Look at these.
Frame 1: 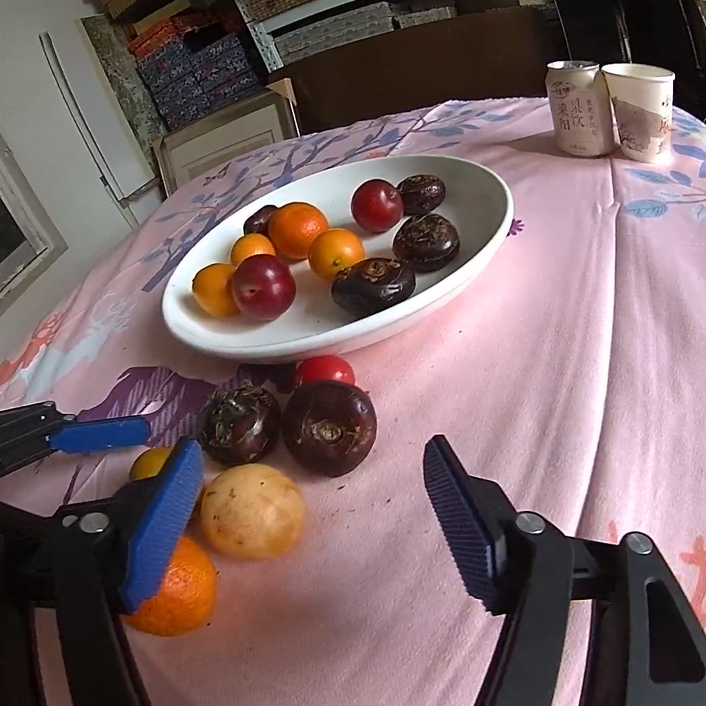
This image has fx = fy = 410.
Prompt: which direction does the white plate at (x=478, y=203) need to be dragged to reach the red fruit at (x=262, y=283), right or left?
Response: left

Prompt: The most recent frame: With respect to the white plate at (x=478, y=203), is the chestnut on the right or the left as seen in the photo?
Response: left

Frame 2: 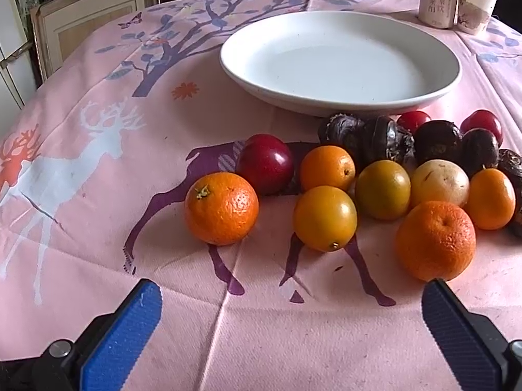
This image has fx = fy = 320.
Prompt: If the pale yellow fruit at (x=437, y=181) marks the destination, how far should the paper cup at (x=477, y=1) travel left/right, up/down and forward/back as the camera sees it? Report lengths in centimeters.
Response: left 20.8, then down 30.1, then back 19.3

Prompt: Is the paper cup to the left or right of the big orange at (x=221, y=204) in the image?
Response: right

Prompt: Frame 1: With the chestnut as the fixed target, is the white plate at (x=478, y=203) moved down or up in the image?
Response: down

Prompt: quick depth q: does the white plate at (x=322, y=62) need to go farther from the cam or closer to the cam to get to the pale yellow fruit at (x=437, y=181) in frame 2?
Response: closer

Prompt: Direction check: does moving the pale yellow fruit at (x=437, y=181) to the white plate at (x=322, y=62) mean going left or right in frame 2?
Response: left

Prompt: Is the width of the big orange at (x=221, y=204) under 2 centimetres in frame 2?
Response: No

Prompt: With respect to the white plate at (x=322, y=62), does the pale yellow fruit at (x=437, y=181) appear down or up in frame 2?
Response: down

